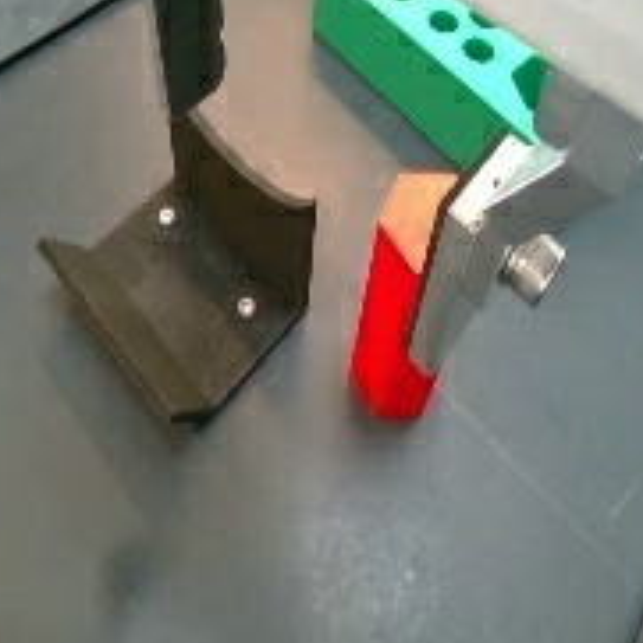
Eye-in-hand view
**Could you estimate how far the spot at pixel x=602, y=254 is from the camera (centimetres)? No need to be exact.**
39 cm from the camera.

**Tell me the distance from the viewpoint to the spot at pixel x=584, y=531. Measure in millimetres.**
302 mm, roughly.

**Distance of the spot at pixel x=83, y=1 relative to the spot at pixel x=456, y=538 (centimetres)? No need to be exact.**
Just about 43 cm.

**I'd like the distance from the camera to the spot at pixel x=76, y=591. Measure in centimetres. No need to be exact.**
Depth: 26 cm.

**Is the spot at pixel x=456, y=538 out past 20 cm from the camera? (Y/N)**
Y

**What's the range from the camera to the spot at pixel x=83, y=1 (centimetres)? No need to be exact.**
45 cm, roughly.

